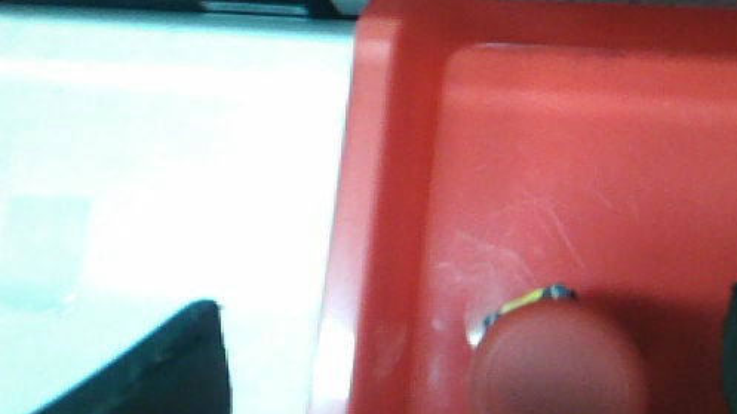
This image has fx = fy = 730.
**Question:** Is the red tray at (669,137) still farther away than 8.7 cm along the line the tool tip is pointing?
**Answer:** Yes.

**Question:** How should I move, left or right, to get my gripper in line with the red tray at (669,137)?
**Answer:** Right.

